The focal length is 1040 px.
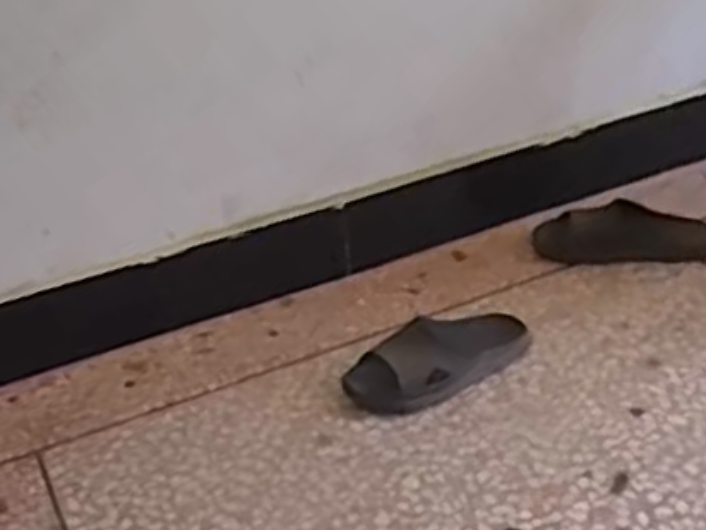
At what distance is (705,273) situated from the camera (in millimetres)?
1580

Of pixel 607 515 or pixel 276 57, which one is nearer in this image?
pixel 607 515

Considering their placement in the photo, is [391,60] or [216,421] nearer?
[216,421]

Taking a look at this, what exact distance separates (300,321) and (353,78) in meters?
0.468

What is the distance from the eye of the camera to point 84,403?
4.807 feet

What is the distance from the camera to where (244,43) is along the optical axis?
5.005ft

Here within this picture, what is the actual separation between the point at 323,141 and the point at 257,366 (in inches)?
14.35

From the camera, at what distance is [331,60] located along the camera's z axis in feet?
5.666

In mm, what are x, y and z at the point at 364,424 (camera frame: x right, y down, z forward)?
(14, 206, 1345)

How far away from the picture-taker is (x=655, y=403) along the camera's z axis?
4.353 ft

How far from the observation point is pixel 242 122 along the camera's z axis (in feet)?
5.094

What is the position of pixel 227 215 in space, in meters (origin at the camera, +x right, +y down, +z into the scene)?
(-0.189, -0.074, 1.560)

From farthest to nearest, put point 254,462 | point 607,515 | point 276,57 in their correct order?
point 276,57
point 254,462
point 607,515

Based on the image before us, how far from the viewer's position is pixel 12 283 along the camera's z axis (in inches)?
58.16

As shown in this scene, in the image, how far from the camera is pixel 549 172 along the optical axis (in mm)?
1757

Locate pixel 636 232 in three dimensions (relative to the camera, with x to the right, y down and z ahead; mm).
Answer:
(440, -50, 1637)

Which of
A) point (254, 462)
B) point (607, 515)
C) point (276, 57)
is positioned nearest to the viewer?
point (607, 515)

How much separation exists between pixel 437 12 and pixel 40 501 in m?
1.120

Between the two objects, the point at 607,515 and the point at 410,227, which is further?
the point at 410,227

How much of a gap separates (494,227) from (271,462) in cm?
64.4

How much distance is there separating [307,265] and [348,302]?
9.8cm

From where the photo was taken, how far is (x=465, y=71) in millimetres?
2040

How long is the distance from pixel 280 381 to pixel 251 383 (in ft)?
0.137
